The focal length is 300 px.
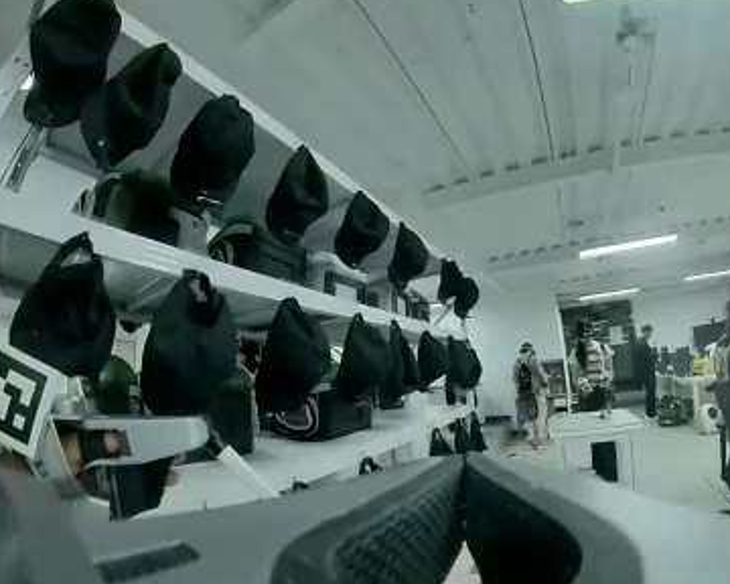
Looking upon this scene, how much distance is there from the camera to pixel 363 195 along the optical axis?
101.0 centimetres

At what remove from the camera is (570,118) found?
5.407 ft

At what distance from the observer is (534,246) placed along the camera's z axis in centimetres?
366.0

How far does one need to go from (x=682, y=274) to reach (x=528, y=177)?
3113 mm

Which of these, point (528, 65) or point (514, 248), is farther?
point (514, 248)

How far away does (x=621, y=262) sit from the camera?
10.508 feet

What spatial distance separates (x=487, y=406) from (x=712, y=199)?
13.458ft

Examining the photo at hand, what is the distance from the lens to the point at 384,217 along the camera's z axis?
3.234 feet

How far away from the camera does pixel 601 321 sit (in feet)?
11.46

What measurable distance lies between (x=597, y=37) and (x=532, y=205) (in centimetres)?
185.5

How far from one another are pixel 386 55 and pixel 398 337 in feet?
5.01

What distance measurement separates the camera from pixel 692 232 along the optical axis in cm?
237.2

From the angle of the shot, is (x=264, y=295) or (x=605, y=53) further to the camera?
(x=605, y=53)

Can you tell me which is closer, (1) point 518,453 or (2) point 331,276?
(2) point 331,276

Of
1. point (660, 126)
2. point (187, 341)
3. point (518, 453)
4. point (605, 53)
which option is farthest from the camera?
point (518, 453)

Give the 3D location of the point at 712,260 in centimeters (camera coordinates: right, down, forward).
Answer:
(473.3, -54.5, 247.4)

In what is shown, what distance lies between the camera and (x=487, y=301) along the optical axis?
433.1 cm

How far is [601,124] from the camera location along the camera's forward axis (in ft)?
5.27

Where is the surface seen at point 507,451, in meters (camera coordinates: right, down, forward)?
(1.741, 2.092, 3.341)

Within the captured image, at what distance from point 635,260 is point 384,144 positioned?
3.67 metres

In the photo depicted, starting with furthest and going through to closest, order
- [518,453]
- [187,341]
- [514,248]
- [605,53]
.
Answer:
[514,248]
[518,453]
[605,53]
[187,341]

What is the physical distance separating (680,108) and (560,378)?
3.67 m

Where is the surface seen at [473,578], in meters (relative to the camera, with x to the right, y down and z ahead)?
(0.224, 0.753, 0.577)
